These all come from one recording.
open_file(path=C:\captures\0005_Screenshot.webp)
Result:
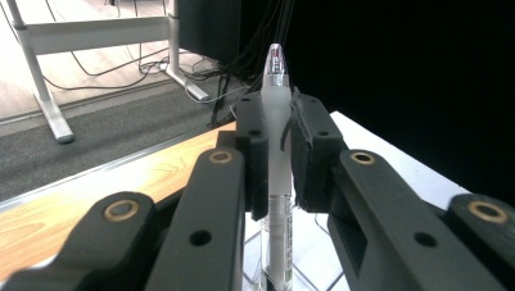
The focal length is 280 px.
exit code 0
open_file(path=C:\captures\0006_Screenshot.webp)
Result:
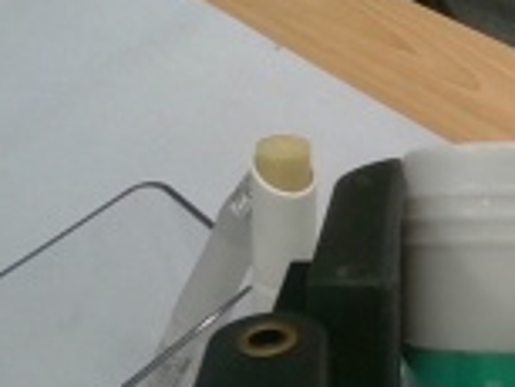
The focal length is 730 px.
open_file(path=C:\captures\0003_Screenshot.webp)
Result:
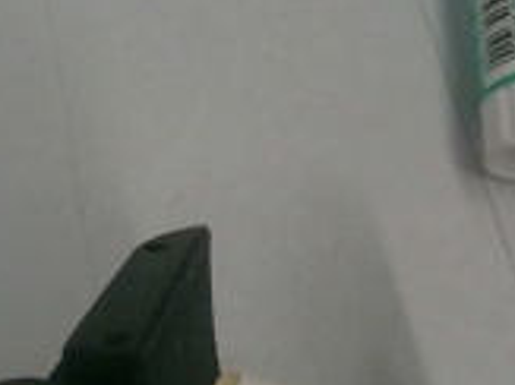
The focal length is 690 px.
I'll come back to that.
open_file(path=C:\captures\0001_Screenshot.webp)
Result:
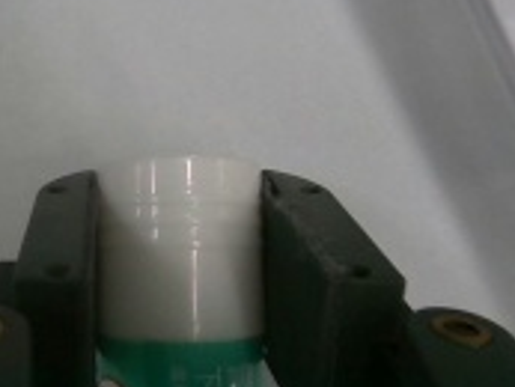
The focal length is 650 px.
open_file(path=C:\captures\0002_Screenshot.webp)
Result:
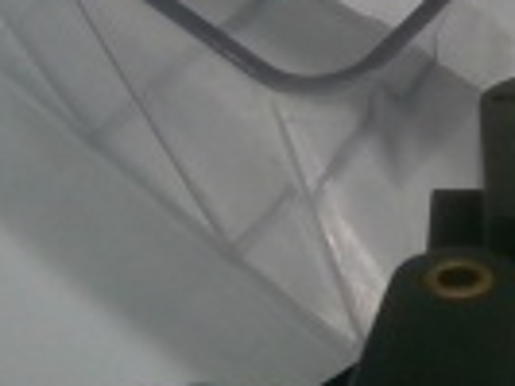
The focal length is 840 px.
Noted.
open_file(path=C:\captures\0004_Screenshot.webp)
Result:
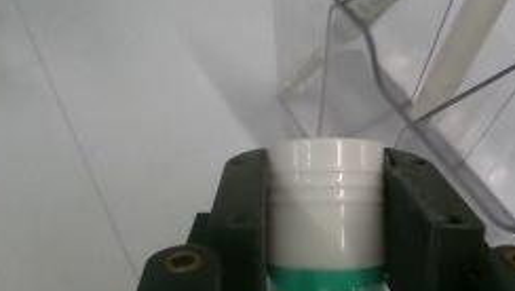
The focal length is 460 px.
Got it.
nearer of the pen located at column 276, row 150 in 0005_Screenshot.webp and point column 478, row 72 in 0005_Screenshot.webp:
The pen located at column 276, row 150 in 0005_Screenshot.webp
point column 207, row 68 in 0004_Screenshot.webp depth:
26 cm
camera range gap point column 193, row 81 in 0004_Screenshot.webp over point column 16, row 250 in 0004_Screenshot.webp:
4 cm
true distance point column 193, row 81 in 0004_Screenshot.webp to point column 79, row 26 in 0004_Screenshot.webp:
8 cm
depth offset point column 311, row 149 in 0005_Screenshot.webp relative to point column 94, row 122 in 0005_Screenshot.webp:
-128 cm
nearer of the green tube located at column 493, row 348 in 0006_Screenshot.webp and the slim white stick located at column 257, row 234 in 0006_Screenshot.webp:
The green tube
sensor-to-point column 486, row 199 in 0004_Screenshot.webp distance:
20 cm
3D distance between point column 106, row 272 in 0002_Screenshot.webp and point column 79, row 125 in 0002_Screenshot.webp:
3 cm
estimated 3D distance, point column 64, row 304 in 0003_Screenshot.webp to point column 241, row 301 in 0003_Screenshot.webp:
4 cm
